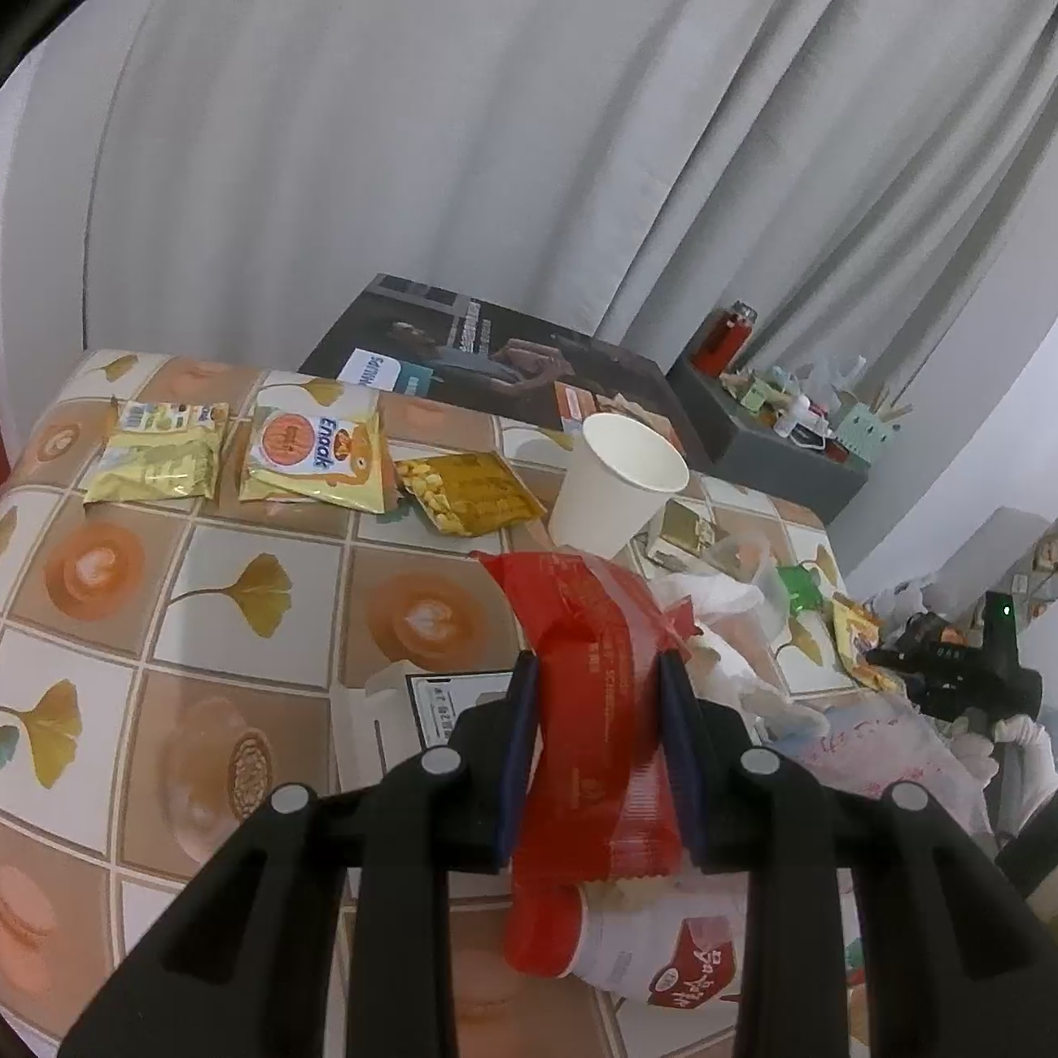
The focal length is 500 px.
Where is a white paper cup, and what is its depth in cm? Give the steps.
Pixel: (616, 489)
Edge pixels: (566, 474), (666, 503)
Size in the image = sqrt((666 - 566)^2 + (503 - 474)^2) = 104 px
Real size ≈ 6.5 cm
Depth = focal length * real size / size in the image = 500 * 6.5 / 104 = 31.2 cm
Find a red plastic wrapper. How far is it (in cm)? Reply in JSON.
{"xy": [583, 603], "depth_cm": 11.7}
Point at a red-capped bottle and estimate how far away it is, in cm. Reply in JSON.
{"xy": [649, 937], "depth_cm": 13.6}
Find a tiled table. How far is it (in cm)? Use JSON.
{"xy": [185, 636], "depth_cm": 17.7}
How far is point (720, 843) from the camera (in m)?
0.063
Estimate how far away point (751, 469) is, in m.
1.031
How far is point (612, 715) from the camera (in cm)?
10.4
